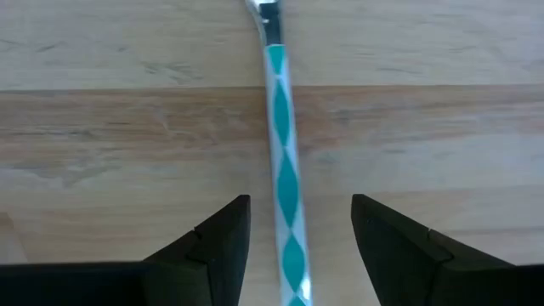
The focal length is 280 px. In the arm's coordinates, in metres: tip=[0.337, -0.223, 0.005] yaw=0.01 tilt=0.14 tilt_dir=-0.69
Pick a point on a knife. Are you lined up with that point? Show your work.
Knife: pixel (285, 170)
Where the gripper would land: (296, 195)
Error right in the picture ~ -0.005 m
Error up in the picture ~ 0.011 m
Picture right, in the arm's axes = (cos(yaw), sin(yaw)) = (cos(0.01), sin(0.01)) = (1.000, 0.010)
Picture up, in the arm's axes = (-sin(yaw), cos(yaw)) = (-0.010, 1.000)
Move = error right * picture right + error up * picture up = -0.005 * (1.000, 0.010) + 0.011 * (-0.010, 1.000) = (-0.005, 0.011) m
New position = tip + move = (0.337, -0.223) + (-0.005, 0.011) = (0.332, -0.212) m
Distance to move = sqrt((-0.005)**2 + 0.011**2) = 0.012 m
Lined up (within 0.02 m)? 0.012 < 0.02, so yes
